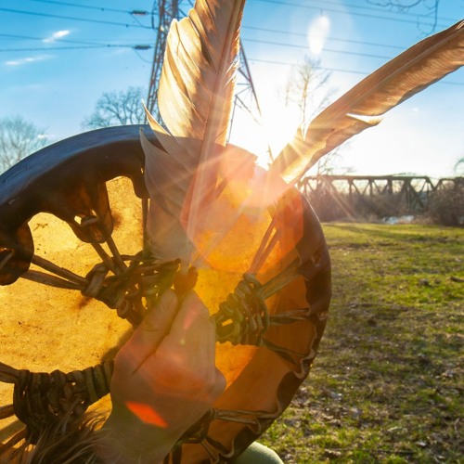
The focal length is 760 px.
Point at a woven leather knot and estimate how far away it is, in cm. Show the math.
Pixel: (58, 395)
Edges: (14, 411), (111, 374)
Span in pixels = sqrt((111 - 14)^2 + (411 - 374)^2) = 104 px
Real span ≈ 8.5 cm
Distance from the camera = focal length * real span / span in pixels = 760 * 8.5 / 104 = 62.1 cm
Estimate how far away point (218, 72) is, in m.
0.62
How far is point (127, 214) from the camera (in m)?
0.65
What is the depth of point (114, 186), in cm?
63.7
